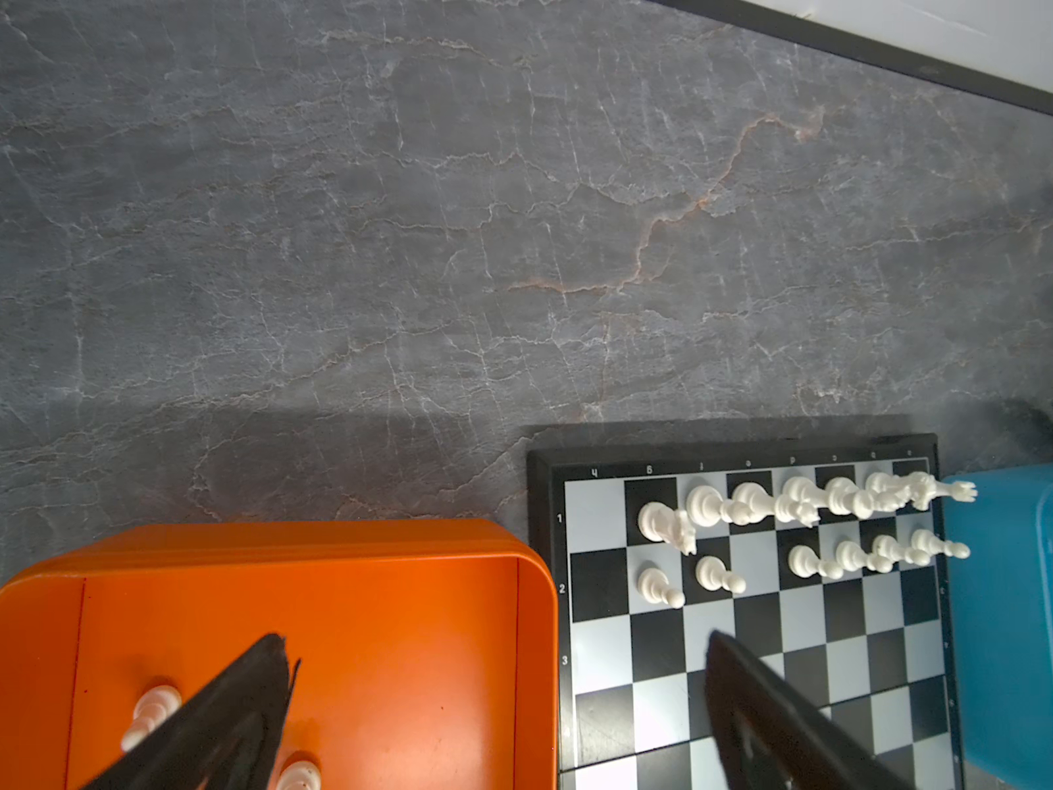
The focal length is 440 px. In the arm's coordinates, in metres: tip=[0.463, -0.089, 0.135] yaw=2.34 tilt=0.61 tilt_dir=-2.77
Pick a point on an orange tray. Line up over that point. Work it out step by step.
Orange tray: pixel (413, 610)
Where the gripper would land: (427, 539)
Error right in the image ≈ -0.007 m
Error up in the image ≈ -0.030 m
Image right, in the arm's axes = (cos(yaw), sin(yaw)) = (cos(2.34), sin(2.34)) = (-0.696, 0.718)
Image up, in the arm's axes = (-sin(yaw), cos(yaw)) = (-0.718, -0.696)
Move = error right × image right + error up × image up = -0.007 × (-0.696, 0.718) + (-0.030) × (-0.718, -0.696) = (0.026, 0.016) m
Target = tip + move = (0.463, -0.089) + (0.026, 0.016) = (0.489, -0.073) m
Distance to move = √(0.026² + 0.016²) = 0.031 m
Lined up to begin with (within 0.02 m)? 0.031 ≥ 0.02, so no
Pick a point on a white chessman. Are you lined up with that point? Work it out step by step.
White chessman: pixel (926, 541)
Where the gripper would land: (427, 539)
Error right in the image ≈ 0.302 m
Error up in the image ≈ -0.013 m
Image right, in the arm's axes = (cos(yaw), sin(yaw)) = (cos(2.34), sin(2.34)) = (-0.696, 0.718)
Image up, in the arm's axes = (-sin(yaw), cos(yaw)) = (-0.718, -0.696)
Move = error right × image right + error up × image up = 0.302 × (-0.696, 0.718) + (-0.013) × (-0.718, -0.696) = (-0.201, 0.226) m
Target = tip + move = (0.463, -0.089) + (-0.201, 0.226) = (0.262, 0.137) m
Distance to move = √((-0.201)² + 0.226²) = 0.302 m
Lined up (within 0.02 m)? 0.302 ≥ 0.02, so no
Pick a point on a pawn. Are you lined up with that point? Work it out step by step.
Pawn: pixel (716, 577)
Where the gripper would land: (427, 539)
Error right in the image ≈ 0.144 m
Error up in the image ≈ -0.021 m
Image right, in the arm's axes = (cos(yaw), sin(yaw)) = (cos(2.34), sin(2.34)) = (-0.696, 0.718)
Image up, in the arm's axes = (-sin(yaw), cos(yaw)) = (-0.718, -0.696)
Move = error right × image right + error up × image up = 0.144 × (-0.696, 0.718) + (-0.021) × (-0.718, -0.696) = (-0.085, 0.118) m
Target = tip + move = (0.463, -0.089) + (-0.085, 0.118) = (0.378, 0.029) m
Distance to move = √((-0.085)² + 0.118²) = 0.145 m
Lined up (within 0.02 m)? 0.145 ≥ 0.02, so no
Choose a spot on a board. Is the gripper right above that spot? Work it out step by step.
Board: pixel (852, 637)
Where the gripper would land: (427, 539)
Error right in the image ≈ 0.247 m
Error up in the image ≈ -0.064 m
Image right, in the arm's axes = (cos(yaw), sin(yaw)) = (cos(2.34), sin(2.34)) = (-0.696, 0.718)
Image up, in the arm's axes = (-sin(yaw), cos(yaw)) = (-0.718, -0.696)
Move = error right × image right + error up × image up = 0.247 × (-0.696, 0.718) + (-0.064) × (-0.718, -0.696) = (-0.126, 0.222) m
Target = tip + move = (0.463, -0.089) + (-0.126, 0.222) = (0.337, 0.133) m
Distance to move = √((-0.126)² + 0.222²) = 0.255 m
Lined up (within 0.02 m)? 0.255 ≥ 0.02, so no
